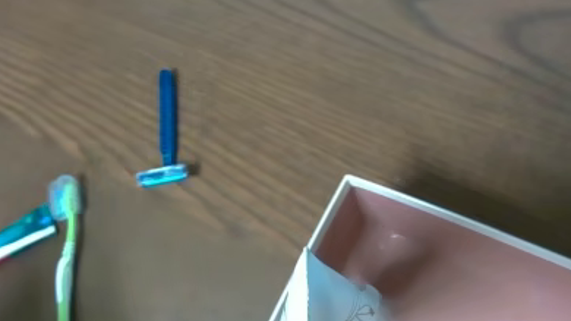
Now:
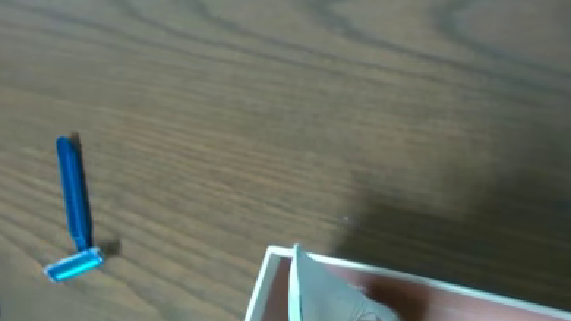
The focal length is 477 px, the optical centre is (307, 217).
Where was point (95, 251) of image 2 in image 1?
[181, 167]
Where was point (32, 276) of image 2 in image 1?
[120, 180]
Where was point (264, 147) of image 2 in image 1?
[338, 109]
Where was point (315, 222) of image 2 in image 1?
[371, 177]
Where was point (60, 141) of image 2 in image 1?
[162, 73]
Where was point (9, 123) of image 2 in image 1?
[118, 51]
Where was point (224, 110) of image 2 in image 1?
[309, 73]
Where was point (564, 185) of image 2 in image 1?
out of view
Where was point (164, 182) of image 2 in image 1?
[247, 123]
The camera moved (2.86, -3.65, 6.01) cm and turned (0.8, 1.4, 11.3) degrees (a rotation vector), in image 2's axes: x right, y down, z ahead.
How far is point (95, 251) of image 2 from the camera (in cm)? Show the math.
In image 1: (181, 167)
Lens distortion: small
Without the rotation = (181, 167) rotated by (-0.8, -1.4, -11.3) degrees = (162, 200)
Shift in x = 162 - 95 = 67 px
Pixels from centre = 162 - 307 = -145 px
Depth = (focal length × move right - pixels from centre × move ahead) / shift = (477 × 2.86 - (-145) × 6.01) / 67 = (1364.22 - (-871.45)) / 67 = 2235.67 / 67 = 33.4 cm
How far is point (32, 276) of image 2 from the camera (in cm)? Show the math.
In image 1: (120, 180)
Lens distortion: small
Without the rotation = (120, 180) rotated by (-0.8, -1.4, -11.3) degrees = (104, 225)
Shift in x = 104 - 32 = 72 px
Pixels from centre = 104 - 307 = -203 px
Depth = (focal length × move right - pixels from centre × move ahead) / shift = (477 × 2.86 - (-203) × 6.01) / 72 = (1364.22 - (-1220.03)) / 72 = 2584.25 / 72 = 35.9 cm
